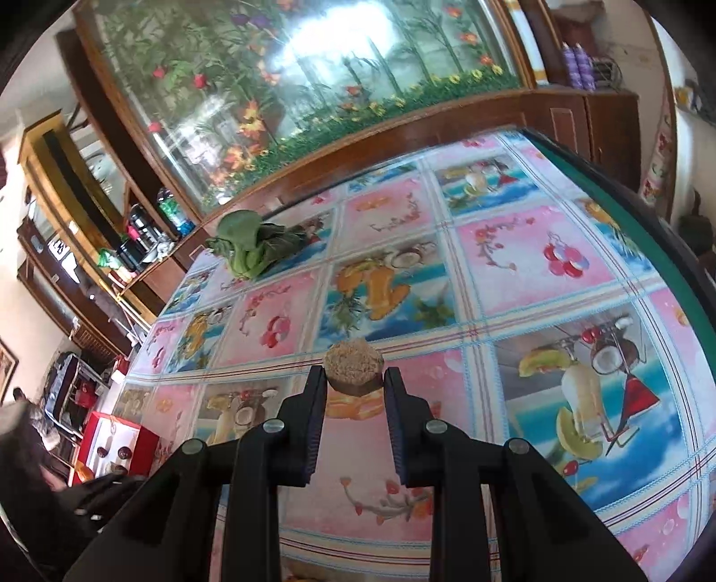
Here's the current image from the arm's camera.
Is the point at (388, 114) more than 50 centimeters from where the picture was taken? Yes
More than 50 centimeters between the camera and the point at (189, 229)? Yes
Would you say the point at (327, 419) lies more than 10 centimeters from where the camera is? Yes
